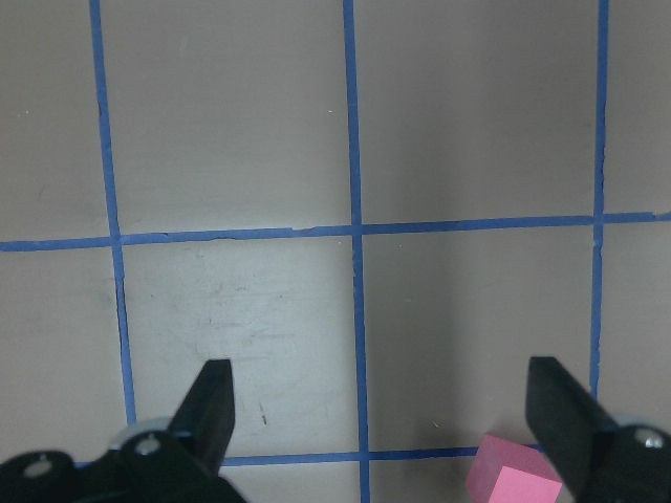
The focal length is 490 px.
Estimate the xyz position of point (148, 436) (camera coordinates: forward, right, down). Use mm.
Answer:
(101, -40, 38)

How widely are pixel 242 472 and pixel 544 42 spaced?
526 mm

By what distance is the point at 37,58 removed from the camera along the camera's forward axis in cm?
46.2

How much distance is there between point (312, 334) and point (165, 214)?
189 mm

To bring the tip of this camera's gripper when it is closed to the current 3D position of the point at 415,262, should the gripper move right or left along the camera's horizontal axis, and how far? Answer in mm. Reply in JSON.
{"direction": "right", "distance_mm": 60}

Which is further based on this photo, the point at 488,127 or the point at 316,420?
the point at 316,420

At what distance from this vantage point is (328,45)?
464mm

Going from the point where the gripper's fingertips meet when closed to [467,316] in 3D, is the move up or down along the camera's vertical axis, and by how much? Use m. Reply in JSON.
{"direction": "down", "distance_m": 0.029}

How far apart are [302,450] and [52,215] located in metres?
0.345

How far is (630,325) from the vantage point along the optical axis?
19.66 inches

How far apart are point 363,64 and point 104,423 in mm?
447

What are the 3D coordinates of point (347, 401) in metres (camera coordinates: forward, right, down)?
(0.506, 0.004, 0.157)

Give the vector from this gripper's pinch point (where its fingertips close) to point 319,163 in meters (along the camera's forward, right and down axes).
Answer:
(0.318, -0.036, -0.122)

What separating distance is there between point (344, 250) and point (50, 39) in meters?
0.343

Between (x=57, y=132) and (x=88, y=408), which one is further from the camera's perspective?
(x=88, y=408)

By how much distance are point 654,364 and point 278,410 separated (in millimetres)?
392

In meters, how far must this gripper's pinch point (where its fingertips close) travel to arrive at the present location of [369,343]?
0.344

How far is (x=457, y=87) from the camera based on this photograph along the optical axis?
0.470 m

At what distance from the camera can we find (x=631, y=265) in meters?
0.492

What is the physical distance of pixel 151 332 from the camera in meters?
0.495

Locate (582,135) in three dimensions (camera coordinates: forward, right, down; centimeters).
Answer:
(47.7, 23.2, -11.1)

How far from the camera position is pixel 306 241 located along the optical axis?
0.486 m

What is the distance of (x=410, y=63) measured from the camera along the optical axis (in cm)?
46.7

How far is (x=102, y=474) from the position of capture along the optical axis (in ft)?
0.320
